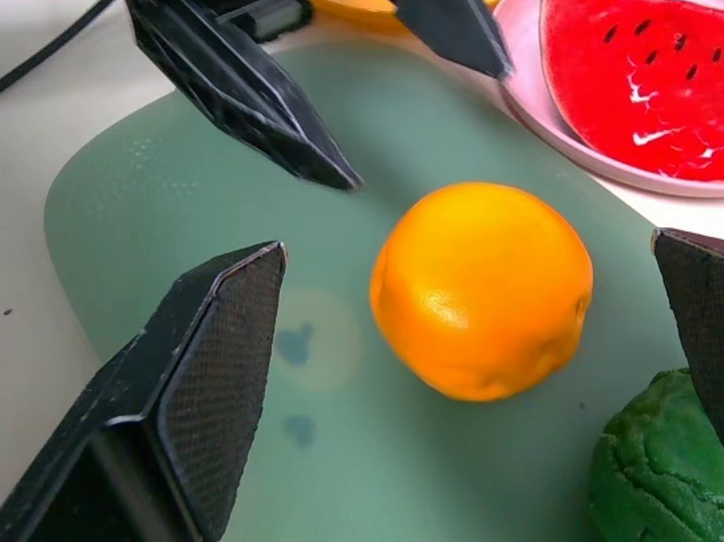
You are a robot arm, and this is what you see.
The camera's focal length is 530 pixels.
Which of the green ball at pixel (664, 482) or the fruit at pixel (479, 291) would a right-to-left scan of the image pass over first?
the green ball
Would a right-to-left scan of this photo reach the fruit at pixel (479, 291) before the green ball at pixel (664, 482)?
no
